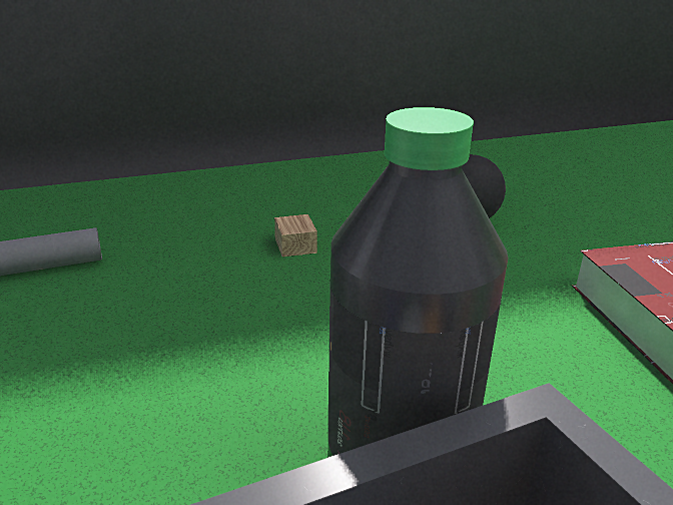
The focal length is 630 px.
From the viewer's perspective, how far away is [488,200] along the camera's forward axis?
497 millimetres

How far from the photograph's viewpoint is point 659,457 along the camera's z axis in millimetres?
312

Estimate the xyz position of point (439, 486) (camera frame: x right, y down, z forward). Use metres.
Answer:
(0.035, 0.080, 0.218)

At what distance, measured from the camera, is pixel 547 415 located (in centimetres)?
22.8

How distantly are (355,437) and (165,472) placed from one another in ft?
0.319

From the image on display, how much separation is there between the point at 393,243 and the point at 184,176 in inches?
17.00

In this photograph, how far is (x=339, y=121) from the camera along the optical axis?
28.89 inches

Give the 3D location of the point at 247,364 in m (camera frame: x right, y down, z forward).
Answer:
(-0.052, 0.065, 0.364)

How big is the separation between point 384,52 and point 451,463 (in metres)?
0.578

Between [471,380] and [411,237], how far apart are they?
0.215 feet

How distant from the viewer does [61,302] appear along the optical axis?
41.6 cm

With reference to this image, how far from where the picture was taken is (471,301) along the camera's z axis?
0.736 feet

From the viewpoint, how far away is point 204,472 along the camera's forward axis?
0.294 meters

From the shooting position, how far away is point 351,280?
0.756 feet

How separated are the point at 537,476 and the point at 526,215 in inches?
13.33

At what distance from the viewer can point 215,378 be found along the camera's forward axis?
0.352 metres

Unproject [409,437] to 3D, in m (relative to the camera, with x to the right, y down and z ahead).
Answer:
(0.025, 0.063, 0.216)
